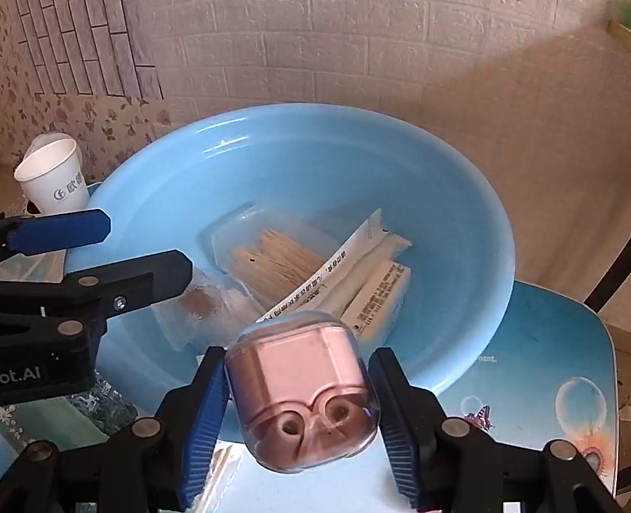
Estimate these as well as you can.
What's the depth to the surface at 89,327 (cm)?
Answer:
Estimated at 9.5 cm.
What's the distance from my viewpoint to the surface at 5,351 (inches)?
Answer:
2.7 in.
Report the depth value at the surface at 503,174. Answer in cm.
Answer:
Depth: 62.6 cm.
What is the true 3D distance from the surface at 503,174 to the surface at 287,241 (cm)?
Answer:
Roughly 51.8 cm.
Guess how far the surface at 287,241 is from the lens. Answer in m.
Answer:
It's about 0.297 m away.
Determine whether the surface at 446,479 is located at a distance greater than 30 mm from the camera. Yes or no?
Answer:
Yes
